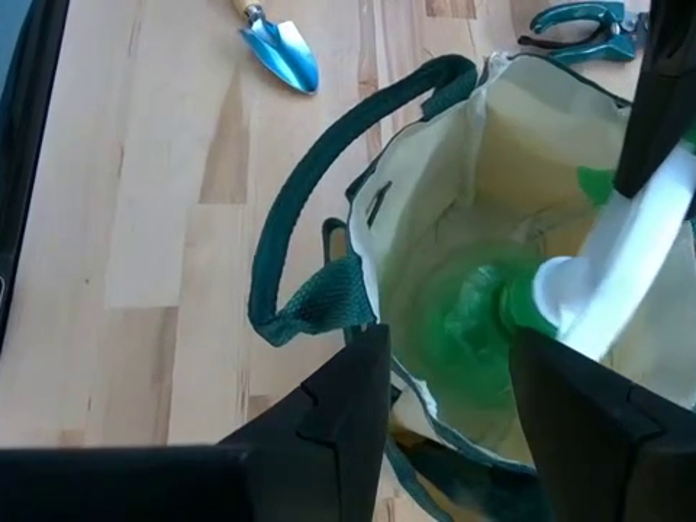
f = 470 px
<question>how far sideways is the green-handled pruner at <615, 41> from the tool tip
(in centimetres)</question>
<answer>Right 16.4 centimetres.</answer>
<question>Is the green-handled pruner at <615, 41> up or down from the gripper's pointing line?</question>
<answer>Up.</answer>
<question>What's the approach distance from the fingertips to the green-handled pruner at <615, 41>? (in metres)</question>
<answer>0.348 metres.</answer>
